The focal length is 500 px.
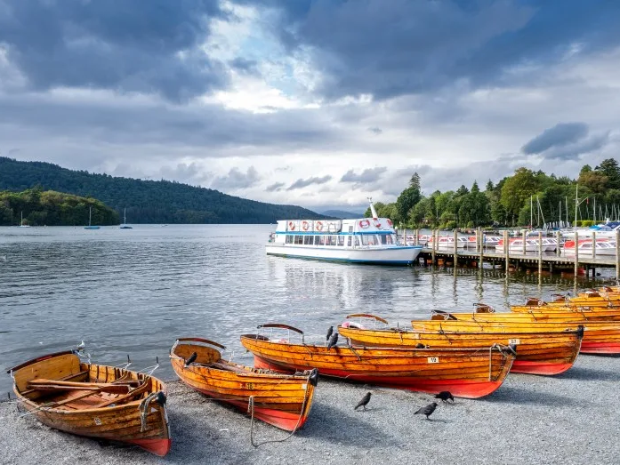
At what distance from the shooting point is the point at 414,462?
1005 cm

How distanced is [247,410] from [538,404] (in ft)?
24.7

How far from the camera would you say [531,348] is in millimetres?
15208

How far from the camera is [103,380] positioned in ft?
45.1

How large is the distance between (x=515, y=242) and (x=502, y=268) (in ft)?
12.8

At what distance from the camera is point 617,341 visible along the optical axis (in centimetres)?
1723

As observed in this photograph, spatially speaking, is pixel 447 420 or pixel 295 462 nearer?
pixel 295 462

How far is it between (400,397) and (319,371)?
2.59 metres

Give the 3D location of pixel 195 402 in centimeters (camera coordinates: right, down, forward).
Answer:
(-312, 462, 1373)

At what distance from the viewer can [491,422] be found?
12.0m

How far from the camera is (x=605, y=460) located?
390 inches

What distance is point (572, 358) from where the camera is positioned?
14.9m

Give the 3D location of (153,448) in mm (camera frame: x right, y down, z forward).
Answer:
(-3321, 4588, 10707)

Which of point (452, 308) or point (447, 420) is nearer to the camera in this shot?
point (447, 420)

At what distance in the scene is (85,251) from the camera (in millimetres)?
76907

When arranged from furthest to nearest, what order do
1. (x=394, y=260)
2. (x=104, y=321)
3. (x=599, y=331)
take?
(x=394, y=260) > (x=104, y=321) > (x=599, y=331)

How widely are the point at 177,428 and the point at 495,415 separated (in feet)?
25.4

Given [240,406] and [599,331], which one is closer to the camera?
[240,406]

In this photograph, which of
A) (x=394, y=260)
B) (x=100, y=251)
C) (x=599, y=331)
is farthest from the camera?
(x=100, y=251)

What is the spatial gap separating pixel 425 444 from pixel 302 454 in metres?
2.66

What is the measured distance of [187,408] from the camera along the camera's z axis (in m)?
13.3

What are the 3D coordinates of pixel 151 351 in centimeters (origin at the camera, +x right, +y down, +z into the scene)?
(-632, 476, 2013)

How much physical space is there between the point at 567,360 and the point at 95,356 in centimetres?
1658
